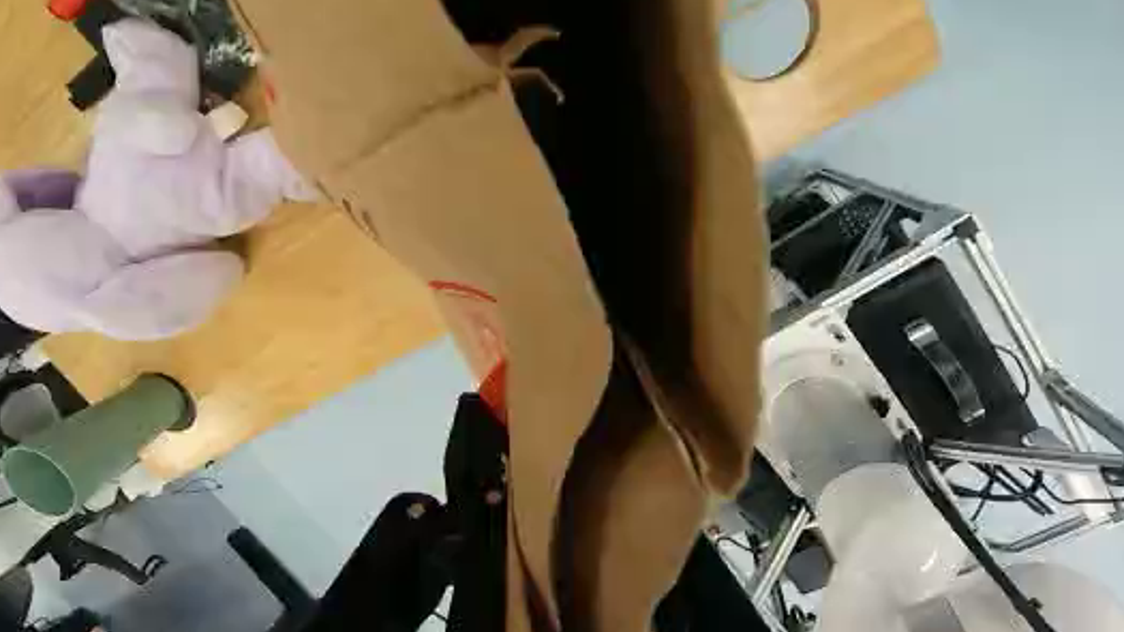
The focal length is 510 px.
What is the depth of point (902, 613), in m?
0.41
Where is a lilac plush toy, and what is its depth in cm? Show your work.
Pixel: (108, 251)
Edges: (20, 320), (206, 118)
Size in the image = √((206 − 20)² + (320 − 118)²) = 275 px
Actual size ≈ 23.1 cm
Distance = focal length × actual size ÷ size in the image = 510 × 23.1 ÷ 275 = 42.8 cm
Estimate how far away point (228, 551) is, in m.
1.86
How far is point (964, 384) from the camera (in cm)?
69.5
